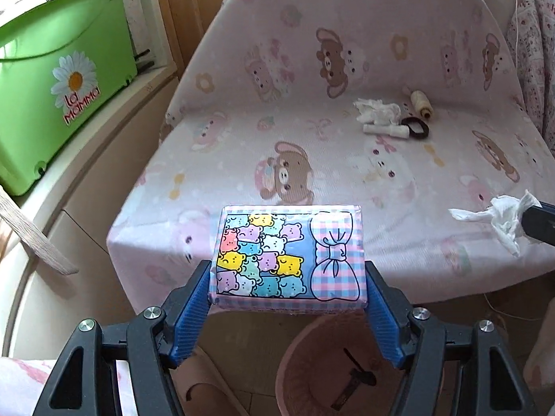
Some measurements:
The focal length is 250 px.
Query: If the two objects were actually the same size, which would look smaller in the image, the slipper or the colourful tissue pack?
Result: the slipper
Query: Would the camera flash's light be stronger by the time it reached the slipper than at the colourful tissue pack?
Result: no
